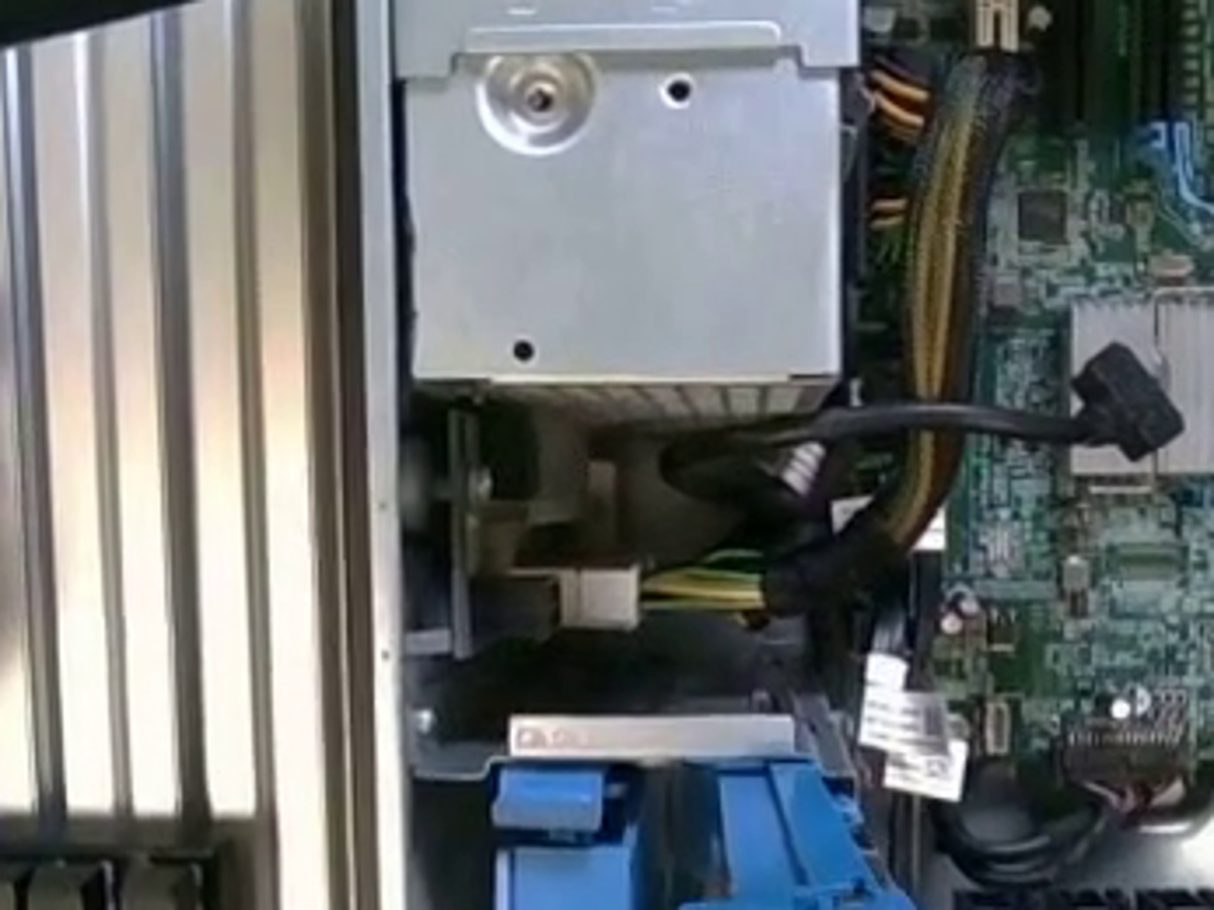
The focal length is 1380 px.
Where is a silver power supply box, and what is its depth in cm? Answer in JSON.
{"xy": [627, 47], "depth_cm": 19.3}
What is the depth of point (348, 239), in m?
0.361
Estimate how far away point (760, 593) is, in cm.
28.2
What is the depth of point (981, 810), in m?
0.357
